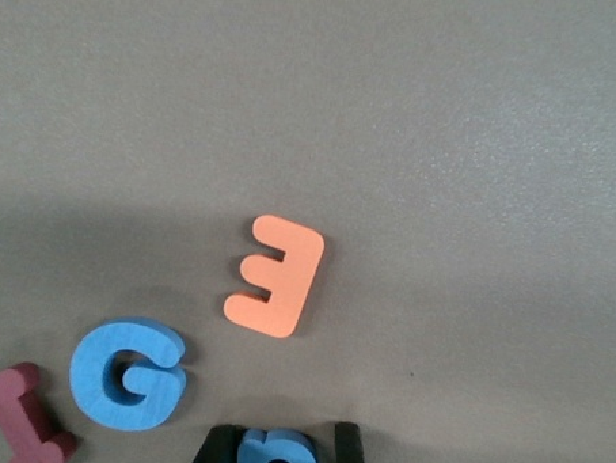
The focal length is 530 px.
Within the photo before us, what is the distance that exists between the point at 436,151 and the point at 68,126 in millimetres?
104

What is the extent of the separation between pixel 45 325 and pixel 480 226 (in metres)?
0.130

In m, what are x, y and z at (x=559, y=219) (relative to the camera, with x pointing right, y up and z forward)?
(0.073, 0.004, 0.151)

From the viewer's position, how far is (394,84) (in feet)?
0.491

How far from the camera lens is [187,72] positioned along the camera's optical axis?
150 mm

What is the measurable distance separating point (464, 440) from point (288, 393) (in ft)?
0.181

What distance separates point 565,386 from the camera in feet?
0.500

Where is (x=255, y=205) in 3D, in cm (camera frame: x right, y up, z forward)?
(-1.5, 0.7, 15.1)

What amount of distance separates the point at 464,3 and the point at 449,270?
75 mm

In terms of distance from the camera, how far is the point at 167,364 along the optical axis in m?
0.145

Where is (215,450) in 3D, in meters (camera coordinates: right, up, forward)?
(-0.025, -0.059, 0.139)

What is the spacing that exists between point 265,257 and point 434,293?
5.0cm

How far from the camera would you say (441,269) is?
15.1cm

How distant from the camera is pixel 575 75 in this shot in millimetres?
149

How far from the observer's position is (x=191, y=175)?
15.1 cm

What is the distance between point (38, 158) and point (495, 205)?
131 millimetres

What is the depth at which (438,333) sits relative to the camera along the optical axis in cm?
15.2

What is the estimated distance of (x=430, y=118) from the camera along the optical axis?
15.0 cm
